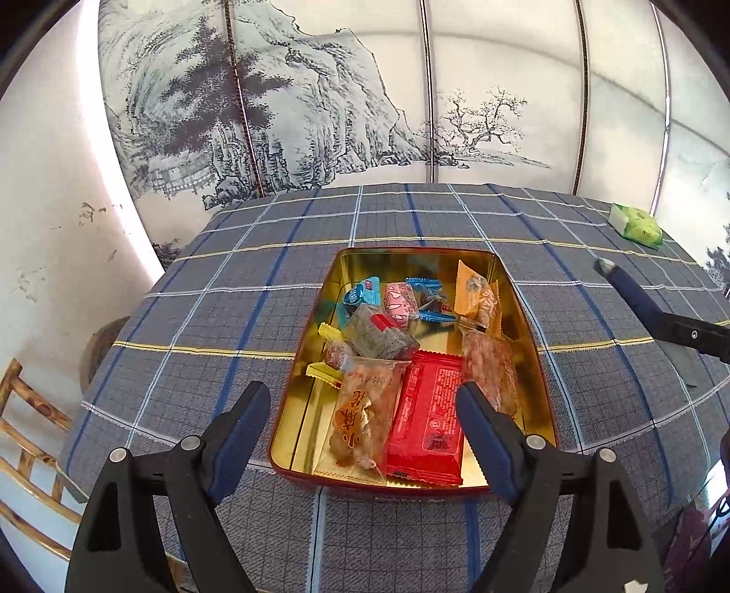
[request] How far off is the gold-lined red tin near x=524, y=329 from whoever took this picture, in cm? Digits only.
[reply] 20.3
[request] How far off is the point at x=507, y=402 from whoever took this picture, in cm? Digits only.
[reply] 18.0
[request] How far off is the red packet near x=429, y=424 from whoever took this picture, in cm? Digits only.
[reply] 18.5
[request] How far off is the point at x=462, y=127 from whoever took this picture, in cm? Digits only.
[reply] 61.8
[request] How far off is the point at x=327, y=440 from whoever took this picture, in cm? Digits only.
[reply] 19.4
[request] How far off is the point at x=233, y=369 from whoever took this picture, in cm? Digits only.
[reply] 25.4
